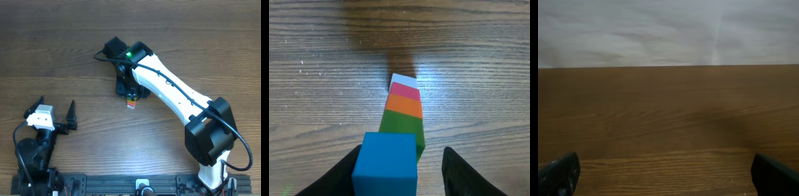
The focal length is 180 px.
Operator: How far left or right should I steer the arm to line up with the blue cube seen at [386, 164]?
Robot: left: 0.007 meters
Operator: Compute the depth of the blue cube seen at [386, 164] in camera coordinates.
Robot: about 0.077 meters
